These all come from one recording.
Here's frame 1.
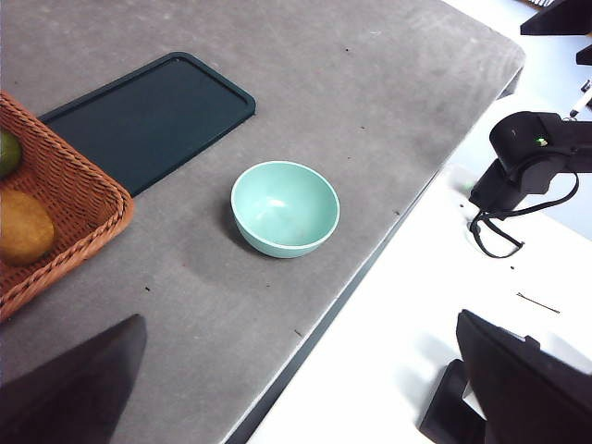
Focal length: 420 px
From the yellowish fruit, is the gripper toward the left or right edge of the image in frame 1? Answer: right
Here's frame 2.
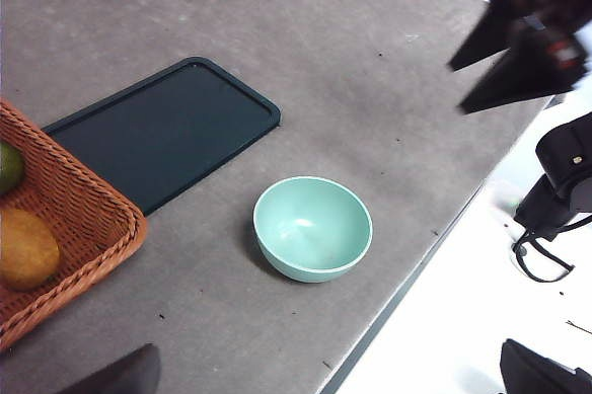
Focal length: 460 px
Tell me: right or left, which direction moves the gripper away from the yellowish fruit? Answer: right
